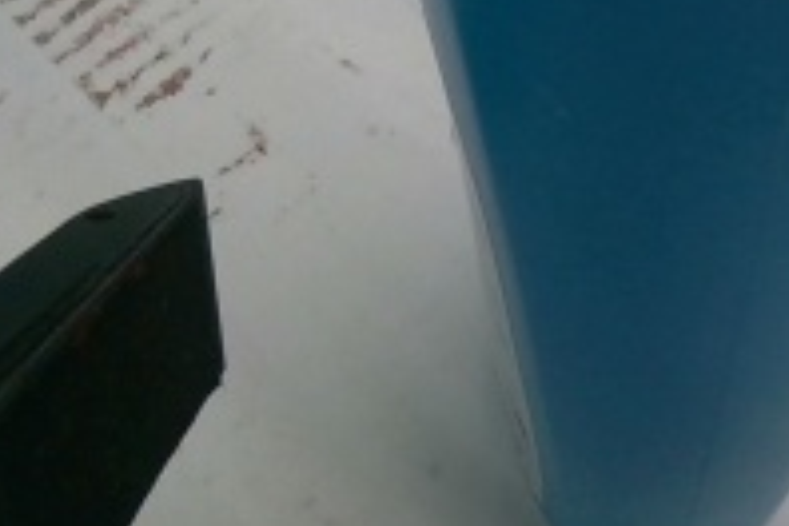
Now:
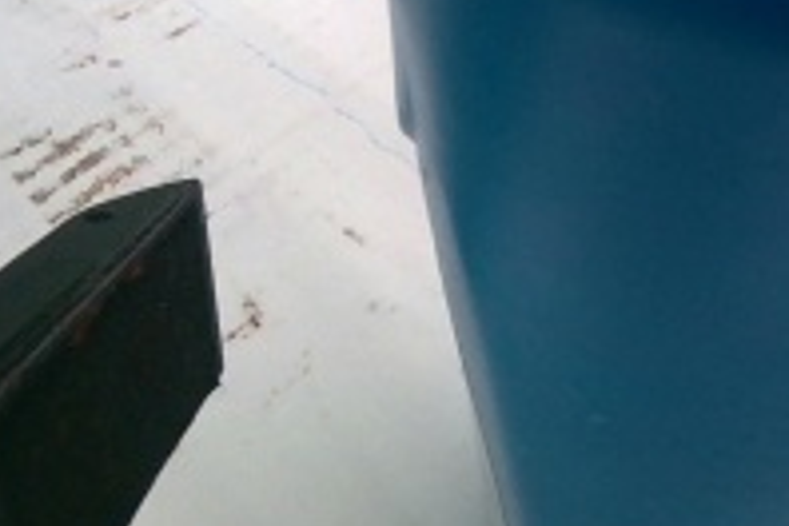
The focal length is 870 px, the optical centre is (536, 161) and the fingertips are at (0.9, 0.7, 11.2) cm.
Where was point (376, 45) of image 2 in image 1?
out of view
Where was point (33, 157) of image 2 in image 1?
[31, 1]
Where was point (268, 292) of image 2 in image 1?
[272, 120]
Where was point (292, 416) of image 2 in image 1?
[301, 230]
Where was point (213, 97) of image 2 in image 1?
out of view
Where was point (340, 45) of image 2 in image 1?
out of view
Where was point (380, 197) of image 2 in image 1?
[375, 29]
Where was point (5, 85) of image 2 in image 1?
out of view
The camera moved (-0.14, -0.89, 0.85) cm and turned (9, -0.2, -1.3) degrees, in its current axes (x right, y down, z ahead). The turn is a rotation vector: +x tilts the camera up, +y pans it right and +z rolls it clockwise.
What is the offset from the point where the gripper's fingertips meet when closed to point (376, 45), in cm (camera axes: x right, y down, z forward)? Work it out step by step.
In image 1: out of view, so can't triangulate
Depth ~ 27.2 cm
Right of the camera = (x - centre x) * depth / focal length = (376 - 536) * 27.2 / 870 = -5.0 cm
Down from the camera = (y - centre y) * depth / focal length = (45 - 161) * 27.2 / 870 = -3.6 cm
Offset = (right, down, depth) - fingertips = (-5.0, -3.6, 27.2) - (0.9, 0.7, 11.2) = (-5.9, -4.3, 16.0) cm
If I closed now, would that point be between the fingertips? no
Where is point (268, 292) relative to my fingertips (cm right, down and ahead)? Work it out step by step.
In image 1: (272, 120)
Lens distortion: small
With the camera's turn undone = (272, 120) rotated by (-9, 0.2, 1.3) degrees = (274, 251)
Shift in y = 251 - 292 = -41 px
Pixels from centre = 251 - 161 = 90 px
Depth = (focal length * move down - pixels from centre * move ahead) / shift = (870 * (-0.89) - 90 * 0.85) / (-41) = (-774.3 - 76.5) / (-41) = -850.8 / (-41) = 20.8 cm
Right of the camera = (x - centre x) * depth / focal length = (268 - 536) * 20.8 / 870 = -6.4 cm
Down from the camera = (y - centre y) * depth / focal length = (292 - 161) * 20.8 / 870 = 3.1 cm
Offset = (right, down, depth) - fingertips = (-6.4, 3.1, 20.8) - (0.9, 0.7, 11.2) = (-7.3, 2.4, 9.6) cm
If I closed now, would that point be between the fingertips? no
